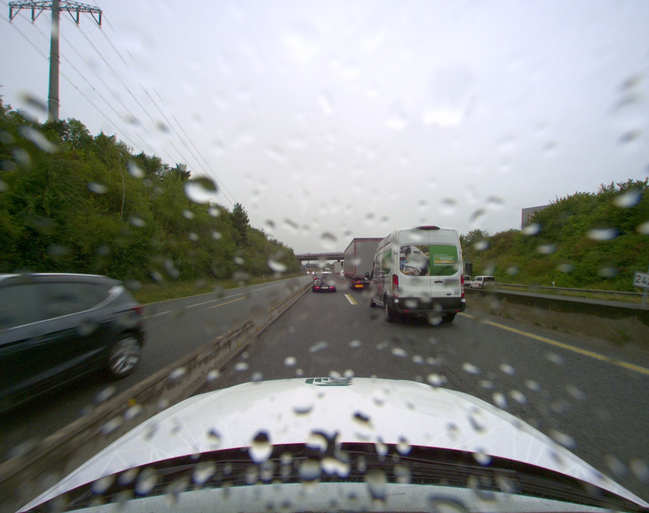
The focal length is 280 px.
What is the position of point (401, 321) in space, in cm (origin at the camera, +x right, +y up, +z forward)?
(203, -172, 742)

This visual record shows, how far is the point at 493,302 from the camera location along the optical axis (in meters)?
10.3

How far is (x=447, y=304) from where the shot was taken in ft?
24.3

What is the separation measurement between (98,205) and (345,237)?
19.1 meters

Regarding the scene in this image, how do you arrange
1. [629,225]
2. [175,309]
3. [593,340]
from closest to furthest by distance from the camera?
[175,309] < [593,340] < [629,225]

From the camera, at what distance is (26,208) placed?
37.6ft

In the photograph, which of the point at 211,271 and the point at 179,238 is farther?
the point at 211,271

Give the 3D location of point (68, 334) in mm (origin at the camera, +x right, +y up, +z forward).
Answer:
(-2955, -894, 3229)

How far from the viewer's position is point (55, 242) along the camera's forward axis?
43.1 feet

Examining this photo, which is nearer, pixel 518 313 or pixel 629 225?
pixel 518 313

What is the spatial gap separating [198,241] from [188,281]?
24.9ft

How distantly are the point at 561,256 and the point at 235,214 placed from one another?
51.6 m

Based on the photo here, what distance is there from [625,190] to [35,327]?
56826 millimetres

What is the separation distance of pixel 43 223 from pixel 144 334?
12.2 meters

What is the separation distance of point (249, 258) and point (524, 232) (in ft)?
164

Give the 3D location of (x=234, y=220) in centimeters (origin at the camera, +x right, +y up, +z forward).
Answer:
(-1718, 655, 5418)

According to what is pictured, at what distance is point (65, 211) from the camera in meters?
13.4

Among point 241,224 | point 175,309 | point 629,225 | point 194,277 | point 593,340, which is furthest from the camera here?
point 241,224

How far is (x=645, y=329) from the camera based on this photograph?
17.7ft

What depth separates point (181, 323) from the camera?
18.6ft

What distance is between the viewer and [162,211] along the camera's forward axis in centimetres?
2569

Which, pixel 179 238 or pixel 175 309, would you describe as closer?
pixel 175 309

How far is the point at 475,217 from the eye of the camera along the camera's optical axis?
17453 millimetres
